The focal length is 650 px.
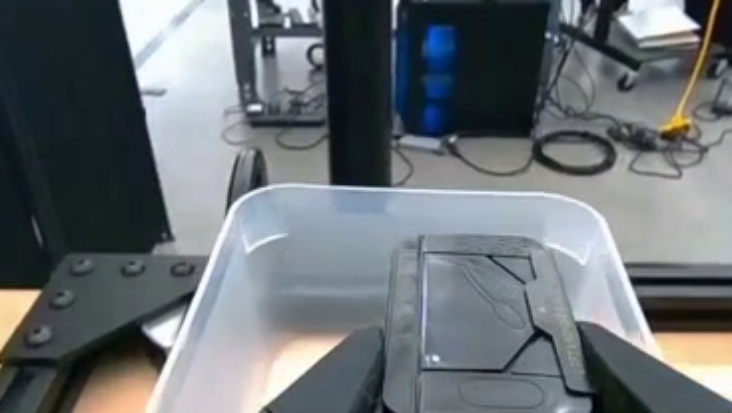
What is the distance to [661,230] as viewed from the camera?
1.829 m

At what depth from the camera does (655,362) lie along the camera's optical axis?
3.27 inches

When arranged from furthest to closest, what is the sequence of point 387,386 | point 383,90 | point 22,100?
point 383,90, point 22,100, point 387,386

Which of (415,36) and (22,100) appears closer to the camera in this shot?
(22,100)

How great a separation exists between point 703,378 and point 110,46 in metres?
1.437

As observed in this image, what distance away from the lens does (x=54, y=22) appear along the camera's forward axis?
121.1 centimetres

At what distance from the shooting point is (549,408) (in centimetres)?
8.4

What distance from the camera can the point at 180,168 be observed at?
7.183ft

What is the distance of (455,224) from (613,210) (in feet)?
6.061

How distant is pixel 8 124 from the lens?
1.071m

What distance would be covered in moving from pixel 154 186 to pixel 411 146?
93.6cm

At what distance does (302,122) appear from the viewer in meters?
2.480

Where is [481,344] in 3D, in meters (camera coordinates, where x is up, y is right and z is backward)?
(-0.021, 0.018, -0.096)

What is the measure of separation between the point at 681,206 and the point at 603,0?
129.5 cm

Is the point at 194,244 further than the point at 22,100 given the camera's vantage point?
Yes

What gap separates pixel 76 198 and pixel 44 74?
24.8cm

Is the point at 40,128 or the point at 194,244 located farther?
the point at 194,244

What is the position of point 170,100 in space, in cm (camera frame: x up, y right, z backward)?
(41.9, -77.8, -267.7)

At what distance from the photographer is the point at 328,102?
54.50 inches

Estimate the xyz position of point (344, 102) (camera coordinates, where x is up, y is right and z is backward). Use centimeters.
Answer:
(21.0, -4.2, -135.1)

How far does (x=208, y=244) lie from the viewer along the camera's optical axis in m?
1.804

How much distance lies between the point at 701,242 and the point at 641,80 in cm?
125.6

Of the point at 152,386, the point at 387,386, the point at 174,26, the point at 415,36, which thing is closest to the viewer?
the point at 387,386
